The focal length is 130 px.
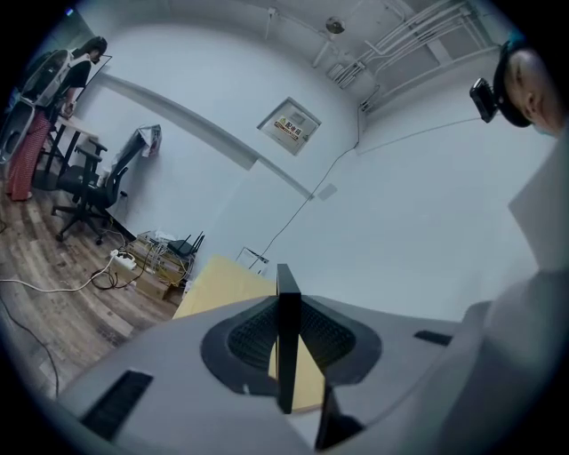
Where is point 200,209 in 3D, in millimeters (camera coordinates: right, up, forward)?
(-779, 167, 1098)

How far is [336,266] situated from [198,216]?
3.930 feet

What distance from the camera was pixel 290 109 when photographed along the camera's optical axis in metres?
1.11

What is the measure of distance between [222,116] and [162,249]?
1.23 meters

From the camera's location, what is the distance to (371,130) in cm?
116.6

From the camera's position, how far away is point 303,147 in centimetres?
116.8

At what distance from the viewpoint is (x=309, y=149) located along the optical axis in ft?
3.89

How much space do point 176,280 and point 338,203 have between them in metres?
1.50

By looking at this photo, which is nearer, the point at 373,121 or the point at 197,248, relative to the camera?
the point at 197,248

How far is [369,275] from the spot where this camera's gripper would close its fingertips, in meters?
0.60

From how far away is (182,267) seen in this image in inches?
36.81

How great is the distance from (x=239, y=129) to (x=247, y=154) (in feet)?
0.78

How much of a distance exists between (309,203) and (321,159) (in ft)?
1.50

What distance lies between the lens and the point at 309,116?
3.861 feet

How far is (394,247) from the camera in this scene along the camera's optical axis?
511 mm

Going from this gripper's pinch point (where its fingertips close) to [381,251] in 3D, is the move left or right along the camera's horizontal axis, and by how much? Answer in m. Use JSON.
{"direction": "right", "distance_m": 0.447}

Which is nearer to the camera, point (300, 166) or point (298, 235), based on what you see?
point (300, 166)

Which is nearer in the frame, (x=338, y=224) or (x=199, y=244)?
(x=338, y=224)

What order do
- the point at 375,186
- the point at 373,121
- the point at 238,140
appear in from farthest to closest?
1. the point at 373,121
2. the point at 238,140
3. the point at 375,186

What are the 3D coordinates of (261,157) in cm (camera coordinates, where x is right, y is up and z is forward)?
(-21.5, 62.3, 110.6)

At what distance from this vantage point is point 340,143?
4.134ft

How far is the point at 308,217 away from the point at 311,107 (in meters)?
1.19

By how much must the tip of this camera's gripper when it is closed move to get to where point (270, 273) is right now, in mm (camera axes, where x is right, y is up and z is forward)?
(-158, -398, 1165)

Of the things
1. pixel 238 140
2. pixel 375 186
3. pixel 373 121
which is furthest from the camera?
pixel 373 121

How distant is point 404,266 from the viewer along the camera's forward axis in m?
0.43

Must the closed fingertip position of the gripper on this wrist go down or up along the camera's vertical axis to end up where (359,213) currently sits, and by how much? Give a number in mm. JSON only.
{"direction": "up", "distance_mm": 144}

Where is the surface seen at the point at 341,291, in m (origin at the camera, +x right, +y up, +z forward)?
(0.285, -0.326, 0.620)
